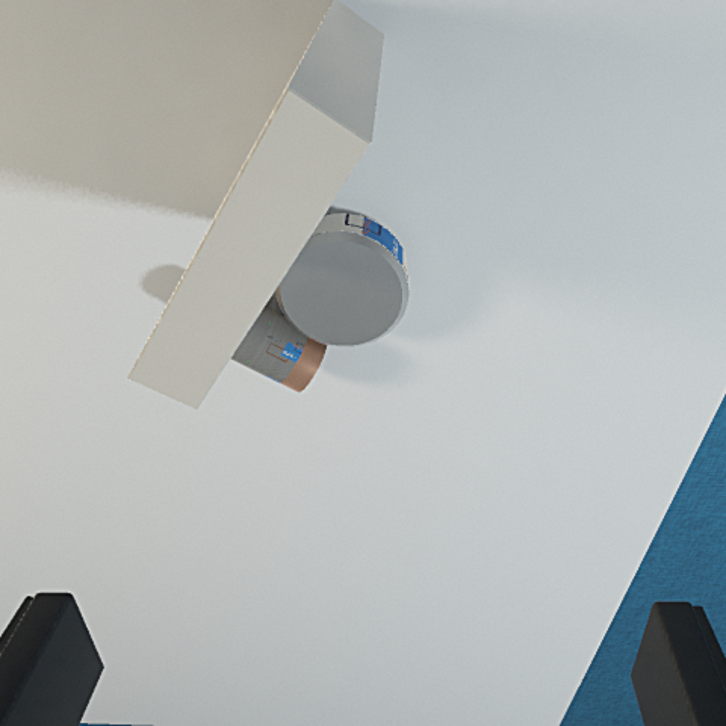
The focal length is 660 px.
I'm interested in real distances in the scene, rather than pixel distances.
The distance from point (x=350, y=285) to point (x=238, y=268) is 171 millimeters.
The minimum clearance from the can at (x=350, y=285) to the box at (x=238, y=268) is 15 millimeters.
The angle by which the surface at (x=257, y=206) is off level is 0 deg.
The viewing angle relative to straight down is 37 deg.
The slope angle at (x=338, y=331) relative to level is 0 deg.
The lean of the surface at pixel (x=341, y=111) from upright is 0 deg.
